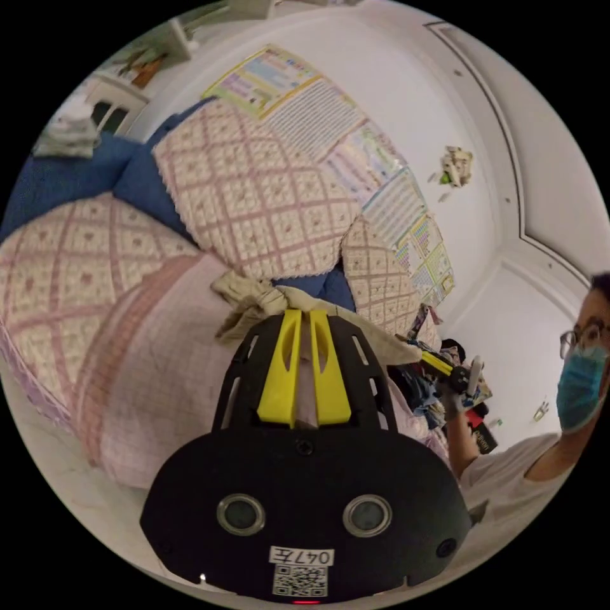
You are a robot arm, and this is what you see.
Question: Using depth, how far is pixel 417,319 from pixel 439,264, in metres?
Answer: 1.100 m.

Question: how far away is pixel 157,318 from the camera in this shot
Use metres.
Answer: 0.381 m.

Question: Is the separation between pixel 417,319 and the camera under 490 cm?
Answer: Yes.

